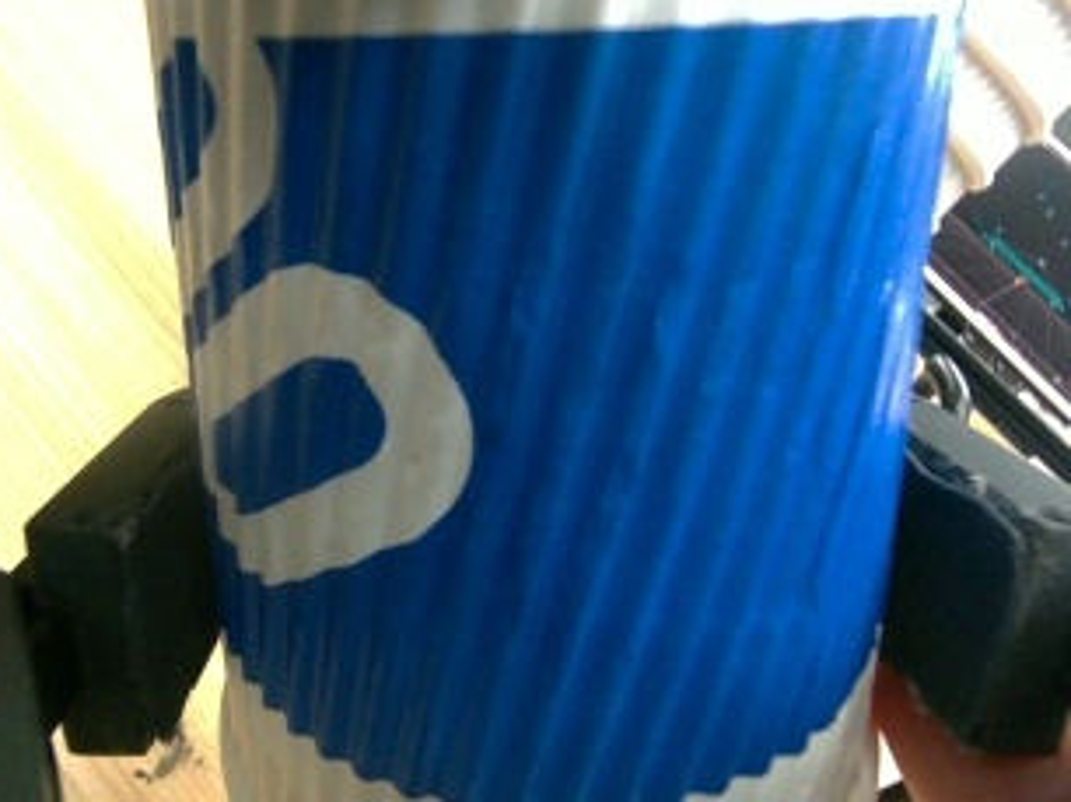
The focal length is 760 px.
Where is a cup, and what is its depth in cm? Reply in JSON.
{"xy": [551, 397], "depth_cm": 4.7}
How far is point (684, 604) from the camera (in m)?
0.05
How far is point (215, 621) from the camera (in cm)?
8.0
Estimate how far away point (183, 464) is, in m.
0.07
